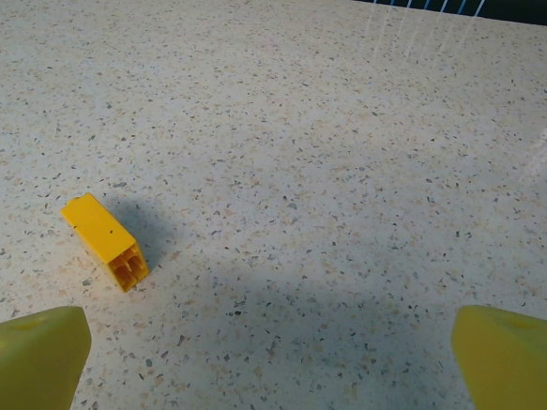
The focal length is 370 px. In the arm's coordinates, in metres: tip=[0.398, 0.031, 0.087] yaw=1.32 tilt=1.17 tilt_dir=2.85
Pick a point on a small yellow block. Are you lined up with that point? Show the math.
Small yellow block: pixel (107, 238)
Going straight down, the gripper lands at: (255, 392)
Error right in the picture ≈ -0.066 m
Error up in the picture ≈ 0.052 m
Picture right, in the arm's axes = (cos(yaw), sin(yaw)) = (cos(1.32), sin(1.32)) = (0.248, 0.969)
Picture up, in the arm's axes = (-sin(yaw), cos(yaw)) = (-0.969, 0.248)
Move = error right × picture right + error up × picture up = -0.066 × (0.248, 0.969) + 0.052 × (-0.969, 0.248) = (-0.067, -0.051) m
New position = tip + move = (0.398, 0.031) + (-0.067, -0.051) = (0.331, -0.020) m
Distance to move = √((-0.067)² + (-0.051)²) = 0.084 m
Lined up (within 0.02 m)? 0.084 ≥ 0.02, so no
